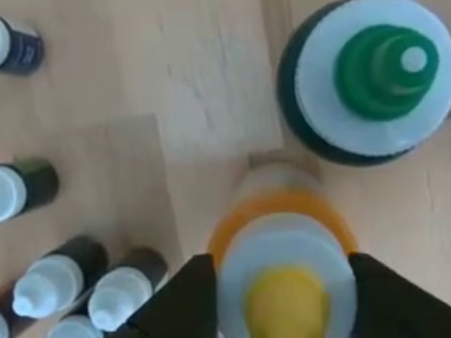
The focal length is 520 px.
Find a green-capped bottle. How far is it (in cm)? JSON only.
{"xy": [372, 77], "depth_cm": 8.1}
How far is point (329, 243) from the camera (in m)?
0.095
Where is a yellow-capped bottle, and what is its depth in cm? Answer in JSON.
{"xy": [284, 286], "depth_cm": 9.0}
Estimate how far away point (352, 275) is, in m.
0.095
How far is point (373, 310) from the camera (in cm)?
9.1
